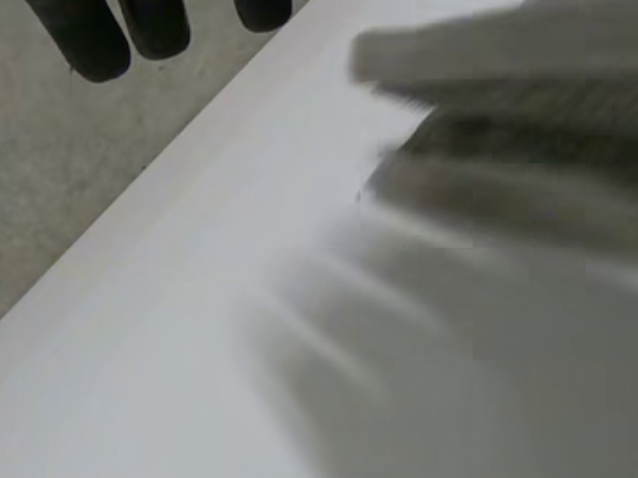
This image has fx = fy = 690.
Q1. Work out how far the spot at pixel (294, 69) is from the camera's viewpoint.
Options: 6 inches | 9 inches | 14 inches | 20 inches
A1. 20 inches

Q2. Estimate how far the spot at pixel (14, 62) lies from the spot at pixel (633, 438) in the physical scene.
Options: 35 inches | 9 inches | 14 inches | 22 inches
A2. 22 inches

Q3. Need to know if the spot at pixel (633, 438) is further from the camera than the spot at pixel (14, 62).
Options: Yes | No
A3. No

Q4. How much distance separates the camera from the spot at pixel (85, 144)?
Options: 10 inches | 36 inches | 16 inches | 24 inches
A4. 24 inches

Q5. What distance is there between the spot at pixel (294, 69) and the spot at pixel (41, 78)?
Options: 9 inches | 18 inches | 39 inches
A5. 9 inches

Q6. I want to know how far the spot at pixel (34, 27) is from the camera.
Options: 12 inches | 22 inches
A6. 22 inches

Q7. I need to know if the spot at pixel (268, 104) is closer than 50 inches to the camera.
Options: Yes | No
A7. Yes

